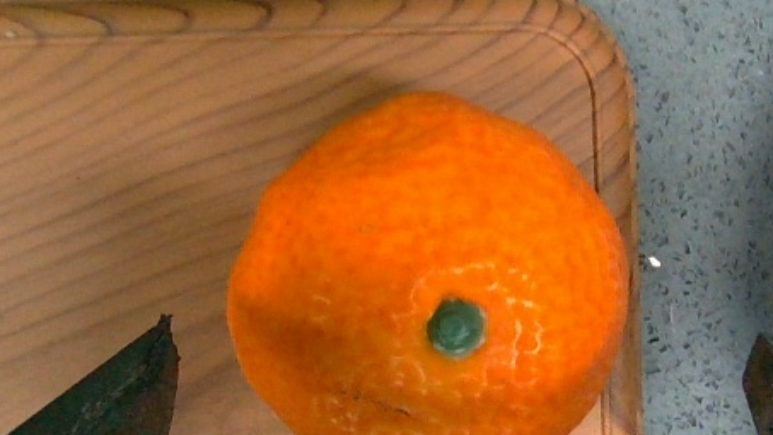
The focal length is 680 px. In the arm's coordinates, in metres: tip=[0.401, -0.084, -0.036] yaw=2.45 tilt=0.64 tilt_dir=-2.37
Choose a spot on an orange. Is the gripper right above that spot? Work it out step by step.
Orange: pixel (429, 295)
Where the gripper would land: (460, 353)
Error right in the picture ≈ -0.005 m
Error up in the picture ≈ 0.009 m
Picture right, in the arm's axes = (cos(yaw), sin(yaw)) = (cos(2.45), sin(2.45)) = (-0.770, 0.638)
Picture up, in the arm's axes = (-sin(yaw), cos(yaw)) = (-0.638, -0.770)
Move = error right × picture right + error up × picture up = -0.005 × (-0.770, 0.638) + 0.009 × (-0.638, -0.770) = (-0.002, -0.010) m
New position = tip + move = (0.401, -0.084) + (-0.002, -0.010) = (0.399, -0.094) m
Distance to move = √((-0.002)² + (-0.010)²) = 0.010 m
Lined up (within 0.02 m)? 0.010 < 0.02, so yes
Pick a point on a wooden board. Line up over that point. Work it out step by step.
Wooden board: pixel (63, 156)
Where the gripper would land: (460, 353)
Error right in the picture ≈ -0.083 m
Error up in the picture ≈ 0.041 m
Picture right, in the arm's axes = (cos(yaw), sin(yaw)) = (cos(2.45), sin(2.45)) = (-0.770, 0.638)
Picture up, in the arm's axes = (-sin(yaw), cos(yaw)) = (-0.638, -0.770)
Move = error right × picture right + error up × picture up = -0.083 × (-0.770, 0.638) + 0.041 × (-0.638, -0.770) = (0.038, -0.085) m
New position = tip + move = (0.401, -0.084) + (0.038, -0.085) = (0.439, -0.169) m
Distance to move = √(0.038² + (-0.085)²) = 0.093 m
Already lined up (within 0.02 m)? 0.093 ≥ 0.02, so no
